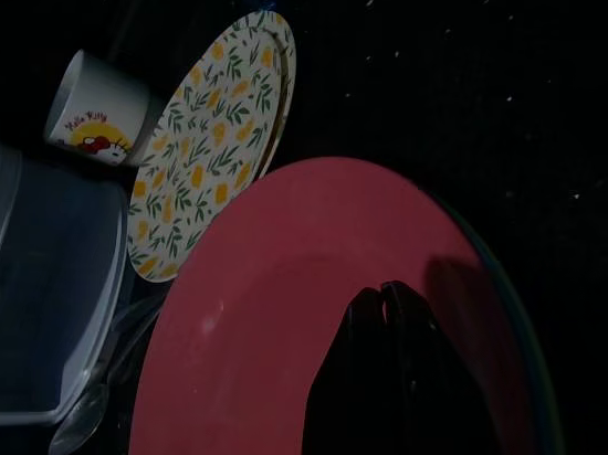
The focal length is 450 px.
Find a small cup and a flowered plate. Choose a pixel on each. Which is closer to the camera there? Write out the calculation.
Small cup: at (100, 105), depth ≈ 36.8 cm
Flowered plate: at (212, 131), depth ≈ 32.7 cm
Depths: 32.7 < 36.8
Closer: flowered plate
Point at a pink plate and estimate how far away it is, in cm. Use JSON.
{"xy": [326, 229], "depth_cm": 17.3}
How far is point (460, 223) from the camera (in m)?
0.122
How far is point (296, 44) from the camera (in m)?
0.289
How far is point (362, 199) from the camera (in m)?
0.154
